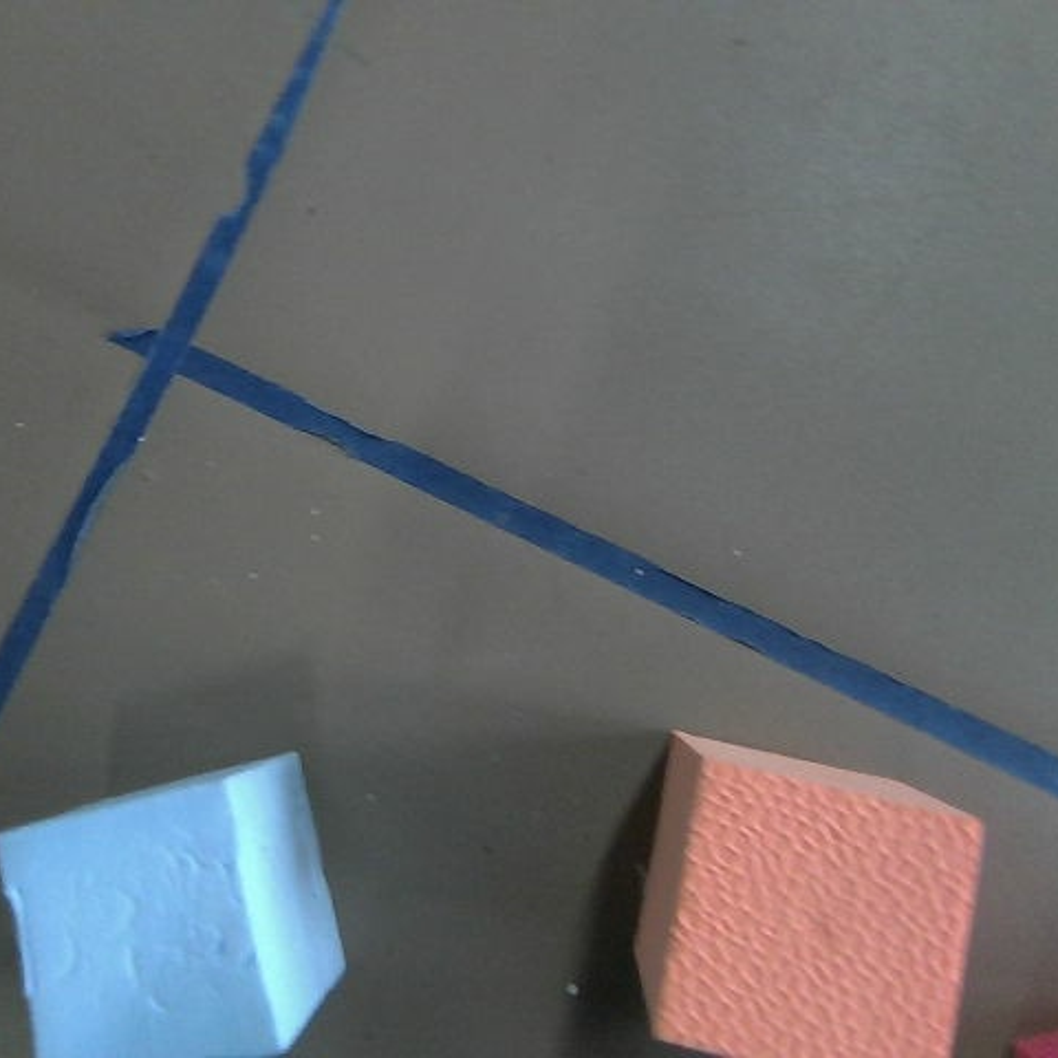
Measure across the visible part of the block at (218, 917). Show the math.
Real size ~ 7.8 cm
Edge pixels: (22, 962), (328, 893)
Size in pixels = sqrt((328 - 22)**2 + (962 - 893)**2) = 314 px
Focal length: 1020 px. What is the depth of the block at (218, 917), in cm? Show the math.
Depth = focal length * real size / size in pixels = 1020 * 7.8 / 314 = 25.3 cm
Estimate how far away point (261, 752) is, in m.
0.295
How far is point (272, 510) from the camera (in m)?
0.302
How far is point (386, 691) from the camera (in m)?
0.293
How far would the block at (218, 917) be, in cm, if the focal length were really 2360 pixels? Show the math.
Depth = focal length * real size / size in pixels = 2360 * 7.8 / 314 = 58.6 cm
